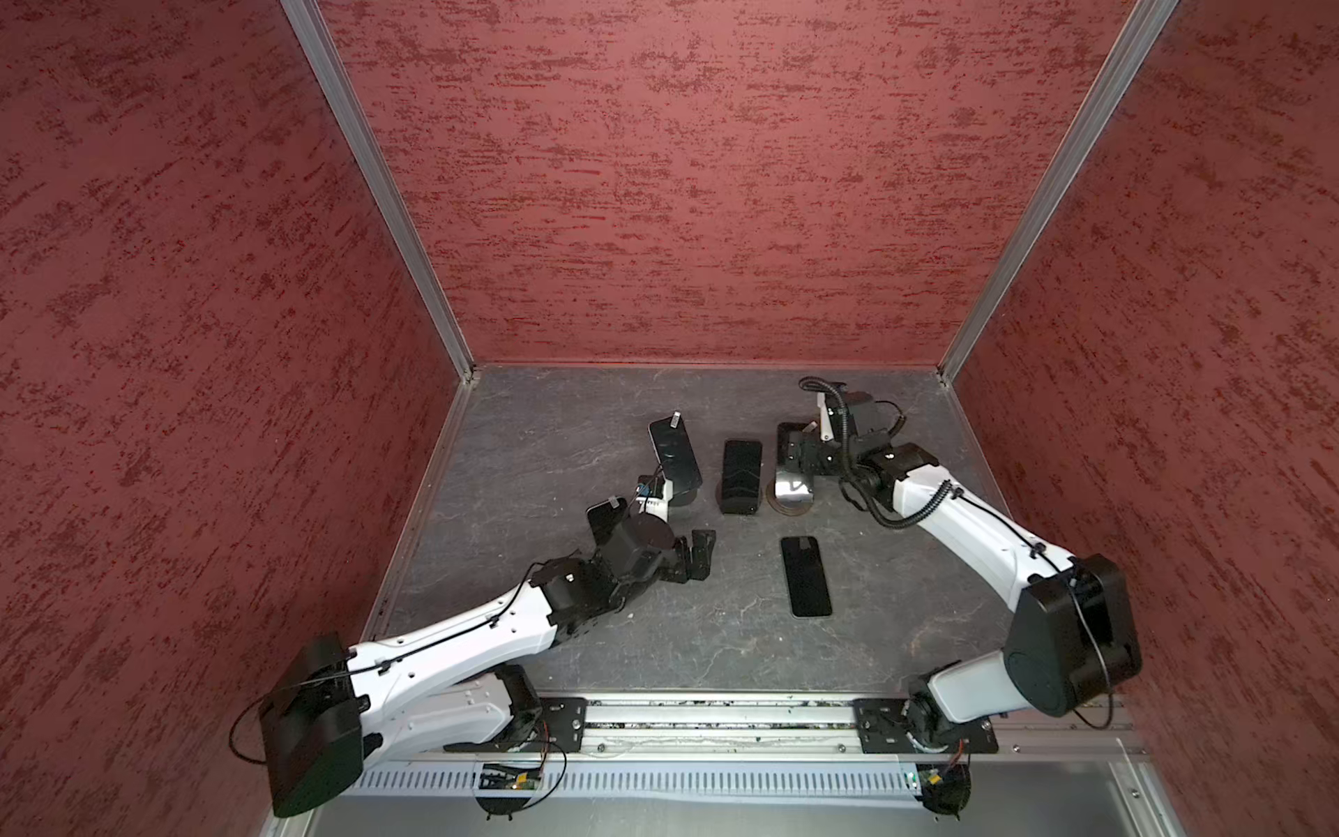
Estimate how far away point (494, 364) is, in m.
1.256
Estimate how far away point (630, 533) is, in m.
0.572
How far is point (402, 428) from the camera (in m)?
1.009
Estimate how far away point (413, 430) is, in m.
1.045
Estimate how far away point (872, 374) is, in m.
1.227
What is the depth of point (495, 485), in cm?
102.9
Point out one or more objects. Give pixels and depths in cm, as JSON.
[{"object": "white-edged black phone", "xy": [809, 591], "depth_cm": 88.5}, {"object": "black phone on wooden stand", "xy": [741, 459], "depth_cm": 95.1}]
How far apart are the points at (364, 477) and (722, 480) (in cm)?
63.6
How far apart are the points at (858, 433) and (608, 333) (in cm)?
69.6
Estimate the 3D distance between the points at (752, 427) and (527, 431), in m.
0.496
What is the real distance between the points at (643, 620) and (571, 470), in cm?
34.5
